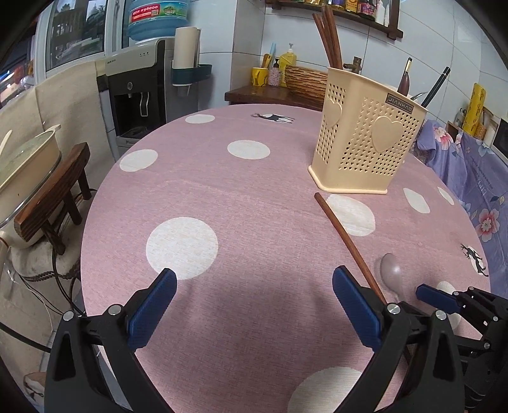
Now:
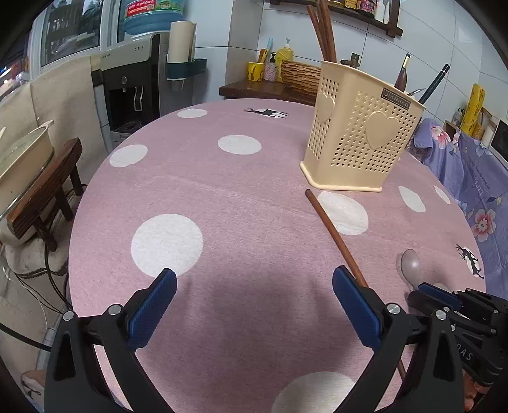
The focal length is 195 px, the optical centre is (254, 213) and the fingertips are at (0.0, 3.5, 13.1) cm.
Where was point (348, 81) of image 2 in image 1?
[354, 87]
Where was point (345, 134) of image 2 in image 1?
[352, 138]
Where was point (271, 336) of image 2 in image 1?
[286, 334]
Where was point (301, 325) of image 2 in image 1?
[315, 323]
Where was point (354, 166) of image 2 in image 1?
[361, 169]
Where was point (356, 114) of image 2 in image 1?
[362, 119]
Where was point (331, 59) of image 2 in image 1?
[338, 66]
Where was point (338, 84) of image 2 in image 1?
[345, 91]
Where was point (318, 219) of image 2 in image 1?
[328, 221]
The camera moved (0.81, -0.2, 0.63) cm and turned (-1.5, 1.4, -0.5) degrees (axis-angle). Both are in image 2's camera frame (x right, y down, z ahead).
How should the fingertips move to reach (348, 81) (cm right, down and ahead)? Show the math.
In image 1: (354, 87)
Lens distortion: too large to triangulate
Depth by eye ≈ 13.8 cm
Right of the camera ≈ 8.9 cm
Down from the camera ≈ -12.5 cm
Offset = (right, down, depth) − fingertips = (8.9, -12.5, 13.8) − (0.0, 3.5, 13.1) = (8.9, -16.0, 0.7) cm
Between the fingers? no
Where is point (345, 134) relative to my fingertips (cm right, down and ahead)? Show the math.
In image 1: (352, 138)
Lens distortion: too large to triangulate
Depth by eye ≈ 18.3 cm
Right of the camera ≈ 10.0 cm
Down from the camera ≈ -8.6 cm
Offset = (right, down, depth) − fingertips = (10.0, -8.6, 18.3) − (0.0, 3.5, 13.1) = (10.0, -12.1, 5.2) cm
Between the fingers? no
